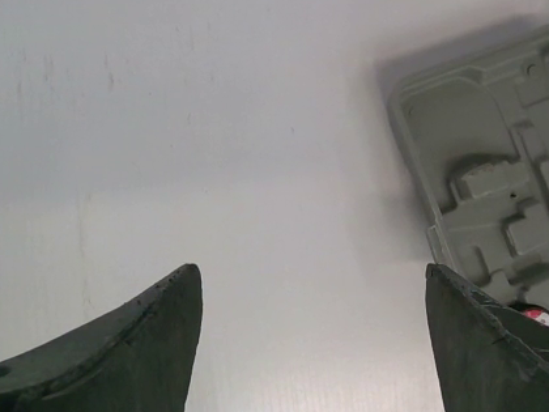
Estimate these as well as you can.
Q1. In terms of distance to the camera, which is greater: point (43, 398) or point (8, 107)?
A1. When point (43, 398) and point (8, 107) are compared by camera distance, the farther is point (8, 107).

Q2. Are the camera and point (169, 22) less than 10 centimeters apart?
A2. No.

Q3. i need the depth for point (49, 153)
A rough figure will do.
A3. Along the camera's viewing axis, point (49, 153) is 29 centimeters out.

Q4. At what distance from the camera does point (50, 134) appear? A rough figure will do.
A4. From the viewpoint of this photo, point (50, 134) is 29 centimeters away.

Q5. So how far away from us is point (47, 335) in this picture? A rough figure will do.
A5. The camera's distance to point (47, 335) comes out to 29 centimeters.

